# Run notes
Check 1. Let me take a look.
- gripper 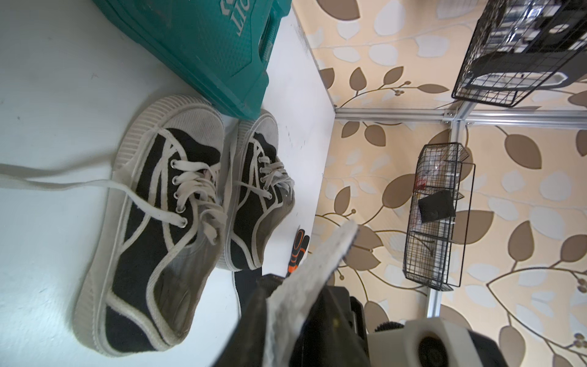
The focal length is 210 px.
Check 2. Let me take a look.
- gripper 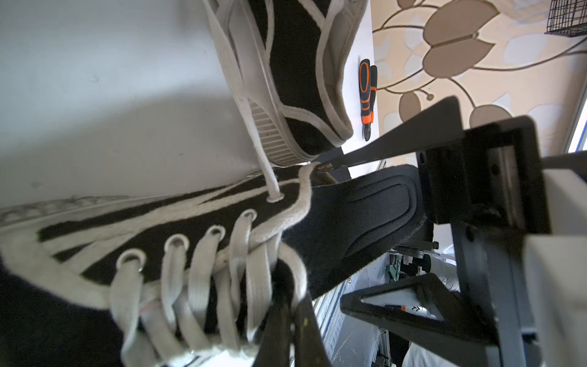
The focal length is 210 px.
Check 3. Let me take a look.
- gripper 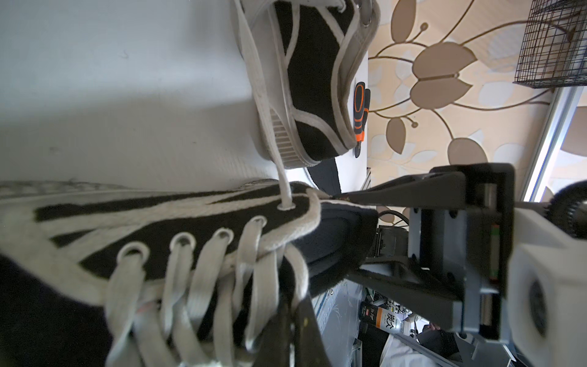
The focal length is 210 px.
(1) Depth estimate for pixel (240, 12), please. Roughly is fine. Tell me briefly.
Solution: Somewhere near 0.15 metres.
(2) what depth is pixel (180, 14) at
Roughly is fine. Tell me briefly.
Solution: Depth: 0.12 metres.
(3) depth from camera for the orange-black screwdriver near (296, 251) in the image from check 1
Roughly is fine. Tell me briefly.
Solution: Approximately 0.60 metres.
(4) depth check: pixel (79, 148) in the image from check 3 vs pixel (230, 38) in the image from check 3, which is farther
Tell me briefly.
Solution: pixel (230, 38) in the image from check 3
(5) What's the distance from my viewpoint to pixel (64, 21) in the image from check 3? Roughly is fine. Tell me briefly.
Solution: Roughly 0.08 metres.
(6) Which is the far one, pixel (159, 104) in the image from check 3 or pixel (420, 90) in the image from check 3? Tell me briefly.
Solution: Pixel (420, 90) in the image from check 3.
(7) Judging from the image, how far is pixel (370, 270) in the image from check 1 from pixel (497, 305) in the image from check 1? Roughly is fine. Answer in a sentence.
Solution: It comes to 0.34 metres.
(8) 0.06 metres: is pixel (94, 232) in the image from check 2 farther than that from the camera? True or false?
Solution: True
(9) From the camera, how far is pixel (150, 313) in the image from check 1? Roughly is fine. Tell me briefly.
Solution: Roughly 0.17 metres.
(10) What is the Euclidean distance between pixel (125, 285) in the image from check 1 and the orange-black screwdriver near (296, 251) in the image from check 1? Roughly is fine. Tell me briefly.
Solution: Roughly 0.47 metres in a straight line.
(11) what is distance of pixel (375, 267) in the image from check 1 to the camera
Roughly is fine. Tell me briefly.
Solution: Roughly 0.71 metres from the viewpoint.
